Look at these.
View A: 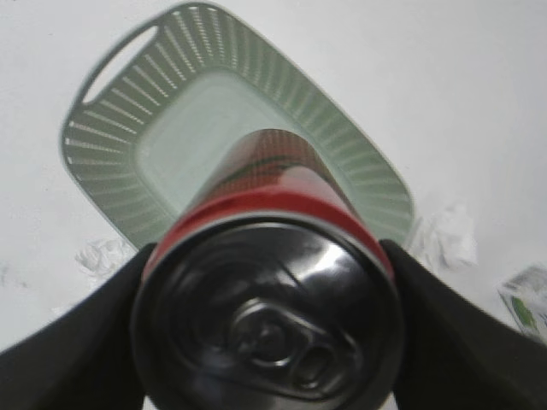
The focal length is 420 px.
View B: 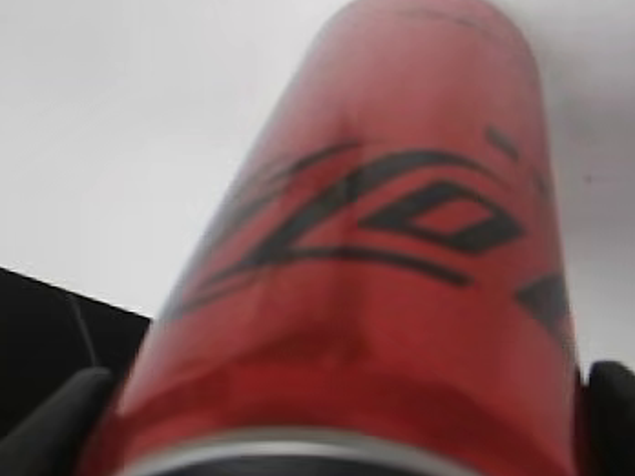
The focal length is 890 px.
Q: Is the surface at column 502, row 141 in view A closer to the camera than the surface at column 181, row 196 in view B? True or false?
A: false
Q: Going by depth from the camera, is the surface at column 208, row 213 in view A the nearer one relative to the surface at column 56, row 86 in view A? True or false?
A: true
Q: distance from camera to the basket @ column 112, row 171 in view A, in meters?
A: approximately 0.331 m
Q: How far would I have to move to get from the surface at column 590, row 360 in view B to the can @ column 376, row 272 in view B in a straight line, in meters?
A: approximately 0.163 m
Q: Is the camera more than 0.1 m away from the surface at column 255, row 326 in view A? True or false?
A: false
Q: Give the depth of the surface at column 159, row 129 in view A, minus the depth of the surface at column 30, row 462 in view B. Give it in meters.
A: 0.270 m
